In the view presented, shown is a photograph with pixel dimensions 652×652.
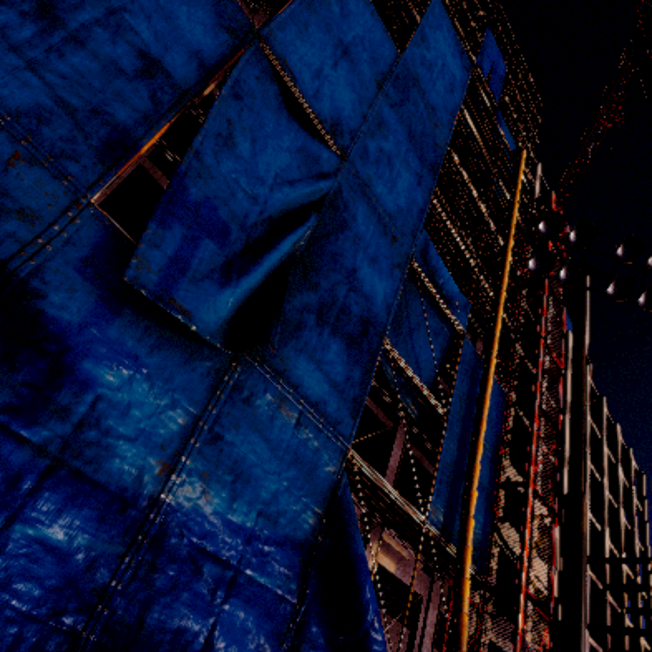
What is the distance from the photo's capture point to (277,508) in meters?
11.2

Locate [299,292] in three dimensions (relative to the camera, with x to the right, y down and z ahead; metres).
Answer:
(-0.63, -0.78, 13.60)

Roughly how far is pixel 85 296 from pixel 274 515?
18.5ft

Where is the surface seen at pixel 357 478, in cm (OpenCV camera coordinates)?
(84, 399, 1342)

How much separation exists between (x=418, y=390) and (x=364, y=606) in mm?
7534

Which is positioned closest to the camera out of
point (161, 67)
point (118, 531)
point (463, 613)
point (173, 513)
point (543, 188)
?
point (118, 531)

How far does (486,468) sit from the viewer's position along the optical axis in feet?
62.6

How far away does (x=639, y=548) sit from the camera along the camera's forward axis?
41.9 metres

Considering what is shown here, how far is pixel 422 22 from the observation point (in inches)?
979

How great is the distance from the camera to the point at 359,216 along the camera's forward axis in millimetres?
16650

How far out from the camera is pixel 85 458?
8.58 meters

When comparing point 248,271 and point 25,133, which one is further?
point 248,271

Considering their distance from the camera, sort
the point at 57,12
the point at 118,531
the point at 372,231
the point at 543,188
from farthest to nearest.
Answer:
the point at 543,188 > the point at 372,231 > the point at 57,12 > the point at 118,531

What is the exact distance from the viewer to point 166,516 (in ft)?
30.5

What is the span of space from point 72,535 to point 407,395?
37.1ft

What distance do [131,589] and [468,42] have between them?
49.7 meters

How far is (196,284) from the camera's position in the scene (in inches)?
419

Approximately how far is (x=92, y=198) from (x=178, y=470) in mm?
5122

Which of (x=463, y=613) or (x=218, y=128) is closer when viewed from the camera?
(x=218, y=128)

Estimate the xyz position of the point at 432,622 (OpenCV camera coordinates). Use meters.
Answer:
(3.64, 10.17, 17.03)

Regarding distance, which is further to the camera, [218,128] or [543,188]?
[543,188]

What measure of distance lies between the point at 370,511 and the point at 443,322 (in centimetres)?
774

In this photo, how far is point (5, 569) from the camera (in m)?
7.35
